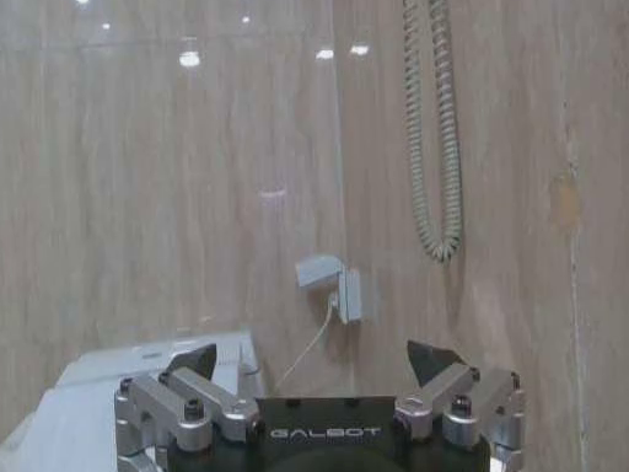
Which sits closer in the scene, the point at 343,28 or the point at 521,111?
the point at 521,111

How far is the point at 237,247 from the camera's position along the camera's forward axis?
1029 mm

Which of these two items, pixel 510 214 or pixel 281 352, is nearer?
pixel 510 214

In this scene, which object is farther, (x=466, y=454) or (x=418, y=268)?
(x=418, y=268)

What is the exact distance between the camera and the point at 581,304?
0.974 feet

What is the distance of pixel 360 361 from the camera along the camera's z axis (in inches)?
39.07

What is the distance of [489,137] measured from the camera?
15.82 inches

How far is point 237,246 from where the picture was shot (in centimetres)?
102.9

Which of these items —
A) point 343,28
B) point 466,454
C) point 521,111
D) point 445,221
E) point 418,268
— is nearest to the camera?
point 466,454

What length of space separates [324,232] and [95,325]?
616mm

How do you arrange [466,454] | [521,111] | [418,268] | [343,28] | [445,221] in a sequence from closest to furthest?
[466,454], [521,111], [445,221], [418,268], [343,28]

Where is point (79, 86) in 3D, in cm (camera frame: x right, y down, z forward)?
(-62.9, -29.9, 102.9)

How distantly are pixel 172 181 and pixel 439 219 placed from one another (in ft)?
2.481

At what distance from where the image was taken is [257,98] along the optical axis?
1065 mm

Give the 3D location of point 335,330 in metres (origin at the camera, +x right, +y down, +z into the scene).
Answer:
(0.054, 0.183, 1.041)

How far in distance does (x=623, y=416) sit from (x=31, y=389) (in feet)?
3.866

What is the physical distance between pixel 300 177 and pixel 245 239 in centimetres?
18.9

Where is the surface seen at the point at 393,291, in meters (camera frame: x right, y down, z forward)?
(0.141, 0.075, 0.724)

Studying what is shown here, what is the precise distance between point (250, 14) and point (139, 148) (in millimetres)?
405

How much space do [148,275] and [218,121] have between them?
1.156ft

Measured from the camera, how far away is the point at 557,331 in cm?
32.3

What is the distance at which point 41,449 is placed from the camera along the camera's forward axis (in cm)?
61.7

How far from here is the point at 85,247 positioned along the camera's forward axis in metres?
0.999
